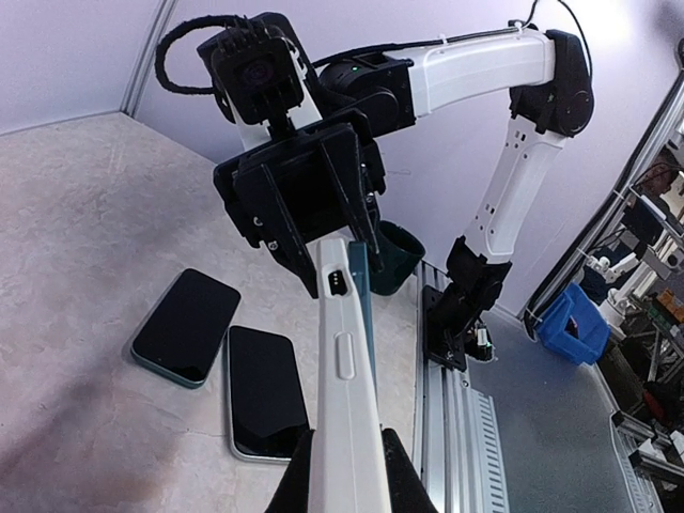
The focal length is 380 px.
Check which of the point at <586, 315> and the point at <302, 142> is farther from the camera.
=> the point at <586, 315>
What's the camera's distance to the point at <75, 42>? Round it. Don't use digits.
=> forty-seven centimetres
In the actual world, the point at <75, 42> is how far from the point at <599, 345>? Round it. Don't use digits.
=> one hundred twenty-two centimetres
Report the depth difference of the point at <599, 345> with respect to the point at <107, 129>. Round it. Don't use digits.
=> thirteen centimetres
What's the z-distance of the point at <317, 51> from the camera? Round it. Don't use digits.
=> sixty-four centimetres
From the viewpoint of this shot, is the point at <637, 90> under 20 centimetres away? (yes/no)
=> no
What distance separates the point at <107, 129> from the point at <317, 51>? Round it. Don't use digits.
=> forty-two centimetres
